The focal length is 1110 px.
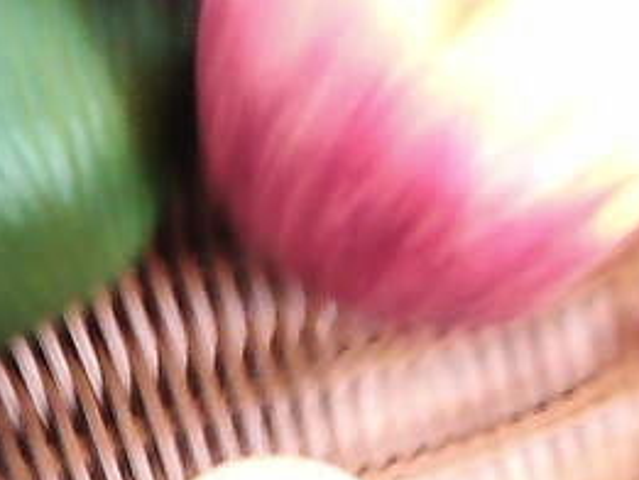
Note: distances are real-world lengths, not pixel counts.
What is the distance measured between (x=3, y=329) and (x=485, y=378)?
0.280 feet

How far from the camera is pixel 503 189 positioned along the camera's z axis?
0.134 m

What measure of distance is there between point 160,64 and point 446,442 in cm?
8.3

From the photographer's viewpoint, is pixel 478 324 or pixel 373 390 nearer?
pixel 478 324

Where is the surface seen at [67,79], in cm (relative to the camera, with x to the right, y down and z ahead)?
(-3.4, -2.1, 15.2)

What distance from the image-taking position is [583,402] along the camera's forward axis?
0.199 meters

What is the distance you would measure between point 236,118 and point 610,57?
45mm

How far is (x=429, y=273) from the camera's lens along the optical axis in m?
0.142

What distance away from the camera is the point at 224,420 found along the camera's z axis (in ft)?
0.640

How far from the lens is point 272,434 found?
0.642 feet

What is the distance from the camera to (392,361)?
198mm

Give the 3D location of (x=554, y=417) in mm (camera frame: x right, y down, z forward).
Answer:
(42, 32, 198)

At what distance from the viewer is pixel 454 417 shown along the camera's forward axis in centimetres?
19.7

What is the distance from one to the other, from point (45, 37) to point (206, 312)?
0.062 meters

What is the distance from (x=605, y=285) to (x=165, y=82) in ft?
0.282

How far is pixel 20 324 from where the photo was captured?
163 mm

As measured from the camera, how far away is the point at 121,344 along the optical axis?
7.70 inches

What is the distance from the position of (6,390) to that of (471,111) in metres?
0.104

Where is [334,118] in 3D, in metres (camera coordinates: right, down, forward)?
(0.002, -0.014, 0.133)
